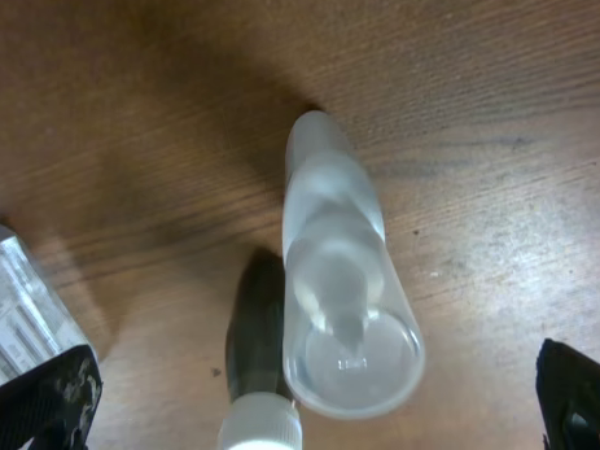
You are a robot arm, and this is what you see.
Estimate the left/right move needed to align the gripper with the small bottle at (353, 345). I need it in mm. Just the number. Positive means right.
11
